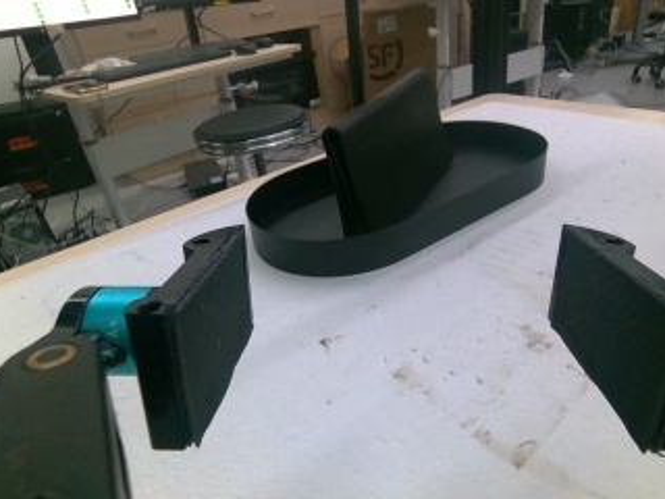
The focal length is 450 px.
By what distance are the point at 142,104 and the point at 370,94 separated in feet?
4.011

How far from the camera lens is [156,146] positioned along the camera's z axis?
182.2 cm

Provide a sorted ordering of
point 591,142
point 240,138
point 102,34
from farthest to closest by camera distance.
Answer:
point 102,34
point 240,138
point 591,142

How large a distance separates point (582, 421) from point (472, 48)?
1415 mm

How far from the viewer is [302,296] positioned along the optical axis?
0.998 ft

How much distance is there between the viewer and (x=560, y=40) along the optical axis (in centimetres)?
336.8

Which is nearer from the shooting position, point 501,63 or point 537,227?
point 537,227

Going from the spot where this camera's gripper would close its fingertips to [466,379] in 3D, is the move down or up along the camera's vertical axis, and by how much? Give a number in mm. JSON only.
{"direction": "down", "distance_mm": 58}

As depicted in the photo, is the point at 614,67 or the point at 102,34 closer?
the point at 102,34

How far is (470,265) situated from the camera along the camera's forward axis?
0.306 meters

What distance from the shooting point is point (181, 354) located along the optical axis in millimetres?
72

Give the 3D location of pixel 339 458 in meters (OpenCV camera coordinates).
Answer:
(0.003, 0.091, 0.197)

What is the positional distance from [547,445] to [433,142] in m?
0.308

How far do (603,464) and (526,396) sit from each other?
0.042m

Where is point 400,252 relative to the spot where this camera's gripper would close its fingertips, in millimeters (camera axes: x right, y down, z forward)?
(31, -5, 206)

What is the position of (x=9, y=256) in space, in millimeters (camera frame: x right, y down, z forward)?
(-999, 22, 1457)

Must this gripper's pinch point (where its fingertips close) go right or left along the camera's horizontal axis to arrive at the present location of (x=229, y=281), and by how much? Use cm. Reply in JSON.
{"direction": "left", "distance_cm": 3.8}

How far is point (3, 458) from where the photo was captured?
0.048m

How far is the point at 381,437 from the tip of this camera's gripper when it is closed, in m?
0.118

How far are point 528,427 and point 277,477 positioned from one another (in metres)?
0.112

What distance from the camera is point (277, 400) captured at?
230 mm

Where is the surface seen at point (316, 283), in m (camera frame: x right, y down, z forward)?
(-0.010, 0.024, 0.314)

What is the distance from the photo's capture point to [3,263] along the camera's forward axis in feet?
4.734

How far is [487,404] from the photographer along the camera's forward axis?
20.7cm

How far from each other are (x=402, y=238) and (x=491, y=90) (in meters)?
1.266

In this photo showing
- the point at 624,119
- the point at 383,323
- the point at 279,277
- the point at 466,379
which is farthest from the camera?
the point at 624,119

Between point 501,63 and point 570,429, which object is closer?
point 570,429
